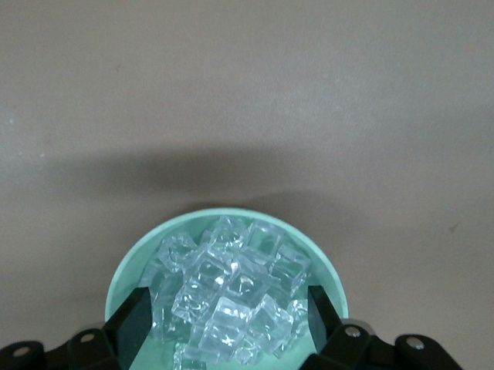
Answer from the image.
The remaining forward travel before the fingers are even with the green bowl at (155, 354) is 2 cm.
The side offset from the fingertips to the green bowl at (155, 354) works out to 5 cm left.
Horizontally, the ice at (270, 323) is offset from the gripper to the right.
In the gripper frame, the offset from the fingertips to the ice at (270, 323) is 3 cm right, 3 cm down and 3 cm forward.
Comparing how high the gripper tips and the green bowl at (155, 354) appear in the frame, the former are higher.
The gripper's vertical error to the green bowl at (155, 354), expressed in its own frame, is 5 cm down.
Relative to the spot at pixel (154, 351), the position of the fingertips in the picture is higher.
